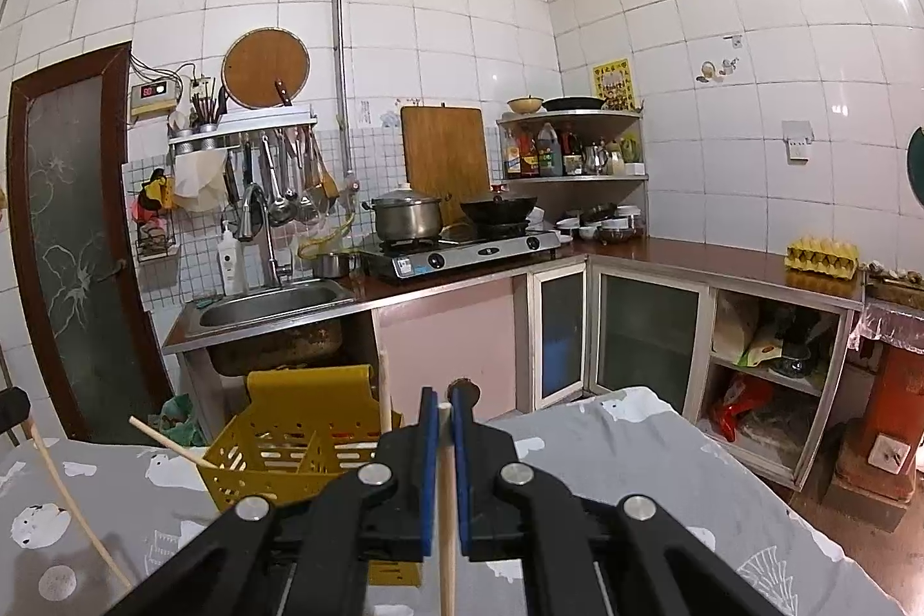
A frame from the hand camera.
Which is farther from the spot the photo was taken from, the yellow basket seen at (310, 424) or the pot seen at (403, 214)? the pot
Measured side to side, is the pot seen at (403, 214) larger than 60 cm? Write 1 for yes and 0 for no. 0
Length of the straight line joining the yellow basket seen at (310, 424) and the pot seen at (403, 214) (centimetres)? approx. 108.8 cm
